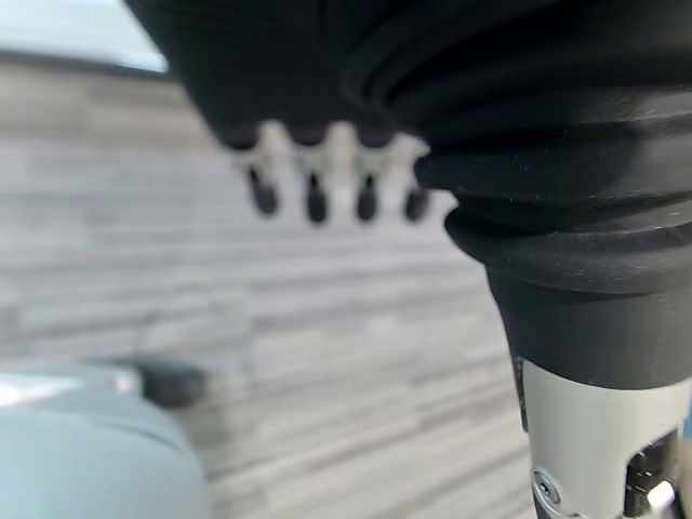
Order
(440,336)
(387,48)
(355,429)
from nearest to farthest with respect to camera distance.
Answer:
(387,48) < (355,429) < (440,336)

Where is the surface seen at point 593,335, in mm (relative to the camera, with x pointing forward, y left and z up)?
(80, -57, -13)

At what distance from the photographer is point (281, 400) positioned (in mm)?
569

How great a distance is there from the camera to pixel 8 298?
45.7cm

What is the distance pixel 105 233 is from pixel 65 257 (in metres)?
0.06

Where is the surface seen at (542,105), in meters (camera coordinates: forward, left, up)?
(0.059, -0.032, 0.030)

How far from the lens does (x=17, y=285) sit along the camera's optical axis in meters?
0.46

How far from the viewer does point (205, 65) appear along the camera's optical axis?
0.352 feet

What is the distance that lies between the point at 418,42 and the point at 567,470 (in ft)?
0.40

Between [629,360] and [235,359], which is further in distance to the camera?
[235,359]

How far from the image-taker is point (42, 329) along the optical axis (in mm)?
467

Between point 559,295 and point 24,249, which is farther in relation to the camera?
point 24,249

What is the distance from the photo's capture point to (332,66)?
0.351 feet

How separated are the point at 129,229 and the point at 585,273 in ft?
2.01

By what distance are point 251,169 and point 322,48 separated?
0.09m

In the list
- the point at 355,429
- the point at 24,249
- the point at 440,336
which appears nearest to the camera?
the point at 24,249

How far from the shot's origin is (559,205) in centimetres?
6.7

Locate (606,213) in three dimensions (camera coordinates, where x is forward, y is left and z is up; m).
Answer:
(0.066, -0.049, 0.013)

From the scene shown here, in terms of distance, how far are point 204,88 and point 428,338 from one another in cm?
65.2

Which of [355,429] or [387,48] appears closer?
[387,48]

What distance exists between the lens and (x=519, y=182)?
66 mm

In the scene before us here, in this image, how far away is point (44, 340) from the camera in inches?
18.32

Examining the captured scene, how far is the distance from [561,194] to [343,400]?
0.60m
